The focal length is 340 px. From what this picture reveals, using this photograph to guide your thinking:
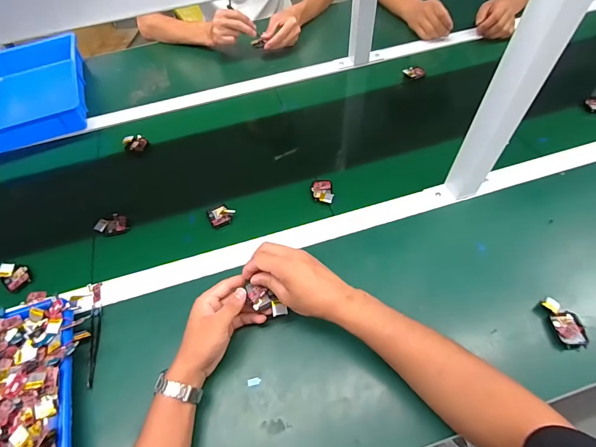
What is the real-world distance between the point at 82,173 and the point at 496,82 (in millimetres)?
1142

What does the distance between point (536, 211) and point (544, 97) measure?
1.13 meters

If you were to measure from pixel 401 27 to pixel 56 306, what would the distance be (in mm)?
1012

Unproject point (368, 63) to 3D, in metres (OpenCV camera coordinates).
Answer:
(0.169, -0.384, 0.825)

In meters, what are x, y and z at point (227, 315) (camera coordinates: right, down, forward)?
(-0.088, 0.113, 0.424)

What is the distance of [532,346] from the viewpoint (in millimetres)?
463

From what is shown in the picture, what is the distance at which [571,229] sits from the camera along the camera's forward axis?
0.54 meters

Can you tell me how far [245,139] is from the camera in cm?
114.6

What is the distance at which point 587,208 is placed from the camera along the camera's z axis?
55.5 centimetres

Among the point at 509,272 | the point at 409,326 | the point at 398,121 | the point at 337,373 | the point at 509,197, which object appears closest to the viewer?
the point at 409,326

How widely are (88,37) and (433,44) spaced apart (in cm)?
194.2

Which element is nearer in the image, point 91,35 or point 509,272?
point 509,272

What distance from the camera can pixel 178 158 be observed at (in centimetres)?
113.9

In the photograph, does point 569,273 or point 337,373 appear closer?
point 337,373

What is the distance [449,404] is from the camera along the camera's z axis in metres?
0.37

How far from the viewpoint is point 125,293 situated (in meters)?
0.53

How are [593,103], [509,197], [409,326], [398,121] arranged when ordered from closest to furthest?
[409,326], [509,197], [593,103], [398,121]

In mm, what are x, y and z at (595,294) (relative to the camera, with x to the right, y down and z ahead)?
(409, 98, 486)

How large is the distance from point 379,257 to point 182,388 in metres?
0.33

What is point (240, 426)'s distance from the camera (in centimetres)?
41.9

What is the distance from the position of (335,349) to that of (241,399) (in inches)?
5.33

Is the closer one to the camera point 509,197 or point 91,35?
point 509,197

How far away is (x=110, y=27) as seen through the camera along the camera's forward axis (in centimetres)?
200.9
